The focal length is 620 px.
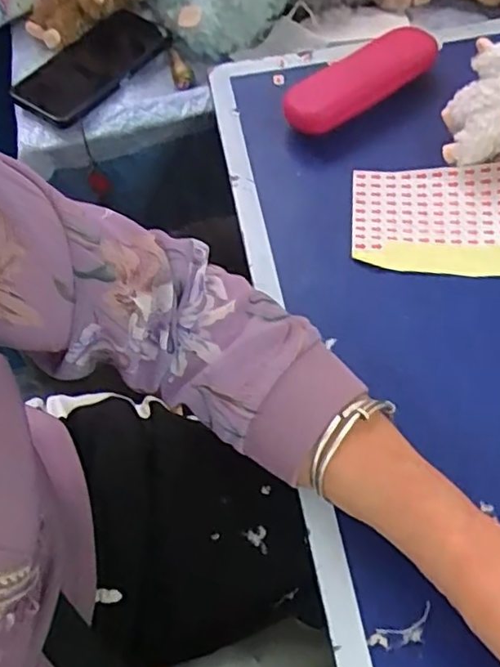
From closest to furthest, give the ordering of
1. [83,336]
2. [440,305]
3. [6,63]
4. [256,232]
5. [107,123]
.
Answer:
[83,336], [440,305], [256,232], [107,123], [6,63]

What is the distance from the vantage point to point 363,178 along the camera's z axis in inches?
19.92

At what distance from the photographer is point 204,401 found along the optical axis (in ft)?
1.221

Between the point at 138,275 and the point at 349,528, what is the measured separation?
19.1 centimetres

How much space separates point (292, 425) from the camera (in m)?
0.349

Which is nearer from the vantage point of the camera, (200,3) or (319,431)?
(319,431)

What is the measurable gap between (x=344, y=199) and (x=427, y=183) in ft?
0.218

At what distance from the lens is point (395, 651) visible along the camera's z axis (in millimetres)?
336

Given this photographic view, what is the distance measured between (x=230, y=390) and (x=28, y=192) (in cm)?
15.0

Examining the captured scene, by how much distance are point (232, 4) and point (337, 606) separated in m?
0.524

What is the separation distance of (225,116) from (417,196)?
0.185 meters

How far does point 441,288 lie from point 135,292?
229 mm

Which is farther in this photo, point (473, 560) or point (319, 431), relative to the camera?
point (319, 431)

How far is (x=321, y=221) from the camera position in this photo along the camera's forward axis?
1.635ft

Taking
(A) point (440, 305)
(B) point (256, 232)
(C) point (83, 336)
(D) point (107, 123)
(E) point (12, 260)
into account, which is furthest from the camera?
(D) point (107, 123)

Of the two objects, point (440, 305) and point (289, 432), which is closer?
point (289, 432)

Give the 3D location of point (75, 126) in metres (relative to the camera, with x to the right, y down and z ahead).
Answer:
(-0.161, -0.190, 0.580)

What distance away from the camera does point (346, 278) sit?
0.467 meters

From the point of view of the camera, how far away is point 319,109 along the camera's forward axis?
0.519m

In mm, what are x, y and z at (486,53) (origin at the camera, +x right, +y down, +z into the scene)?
(180, -212, 480)

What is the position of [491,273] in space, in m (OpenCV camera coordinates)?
(0.179, -0.044, 0.461)

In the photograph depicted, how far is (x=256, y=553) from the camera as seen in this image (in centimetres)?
44.2

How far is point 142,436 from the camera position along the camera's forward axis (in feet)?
1.687
